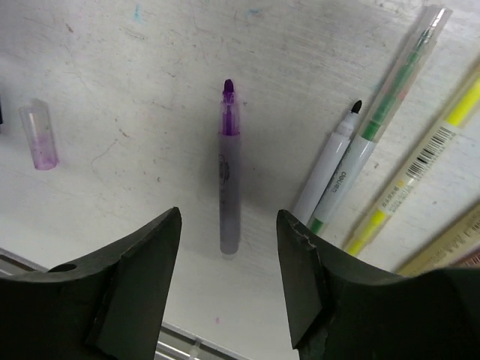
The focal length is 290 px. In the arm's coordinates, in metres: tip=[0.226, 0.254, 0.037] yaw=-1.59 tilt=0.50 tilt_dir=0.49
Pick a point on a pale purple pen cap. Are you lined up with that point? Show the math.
Pale purple pen cap: at (35, 120)
Where the gripper would land: (239, 196)
Offset right in the image ≈ -0.131 m
Offset up in the image ≈ 0.035 m
Image right, in the arm's axes = (cos(yaw), sin(yaw)) = (cos(-1.59), sin(-1.59)) = (-0.019, -1.000)
Image up, in the arm's axes = (-sin(yaw), cos(yaw)) = (1.000, -0.019)
Move = offset right * image right + offset up * image up = -0.131 * (-0.019, -1.000) + 0.035 * (1.000, -0.019) = (0.037, 0.130) m
Target = tip + move = (0.226, 0.254) + (0.037, 0.130) = (0.263, 0.384) m
Length of the move = sqrt(0.037^2 + 0.130^2) = 0.135 m
Lined up (within 0.02 m)? 0.135 >= 0.02, so no
